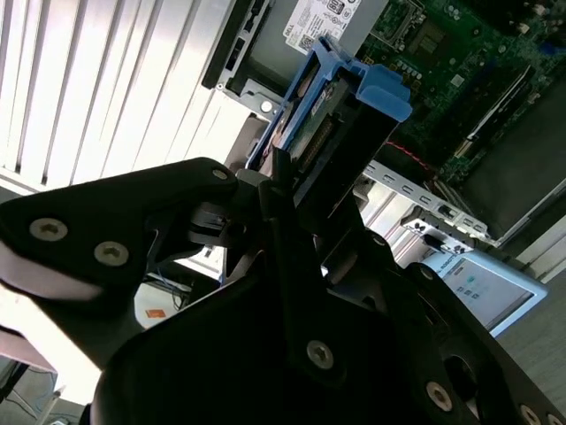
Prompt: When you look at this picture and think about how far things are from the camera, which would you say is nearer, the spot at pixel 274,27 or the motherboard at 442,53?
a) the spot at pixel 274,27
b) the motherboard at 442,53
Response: a

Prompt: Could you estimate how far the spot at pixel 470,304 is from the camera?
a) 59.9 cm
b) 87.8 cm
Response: a

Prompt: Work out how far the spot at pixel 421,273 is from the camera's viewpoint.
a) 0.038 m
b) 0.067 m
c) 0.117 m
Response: c

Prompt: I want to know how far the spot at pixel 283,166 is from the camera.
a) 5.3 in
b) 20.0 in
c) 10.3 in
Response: a

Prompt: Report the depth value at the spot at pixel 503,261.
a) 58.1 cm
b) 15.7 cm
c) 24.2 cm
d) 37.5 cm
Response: a

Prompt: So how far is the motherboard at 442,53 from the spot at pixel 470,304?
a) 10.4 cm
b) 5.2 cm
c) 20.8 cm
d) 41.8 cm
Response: d

